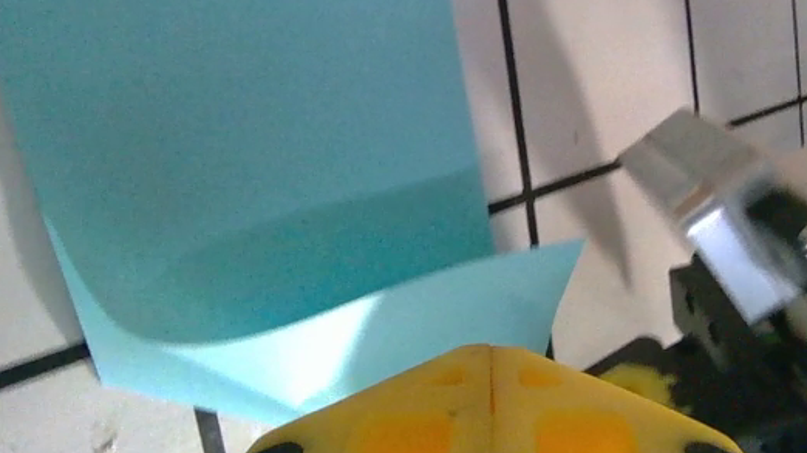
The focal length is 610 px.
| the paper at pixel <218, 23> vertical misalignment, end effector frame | Up by 4.1 cm |
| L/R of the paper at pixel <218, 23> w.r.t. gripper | Left |
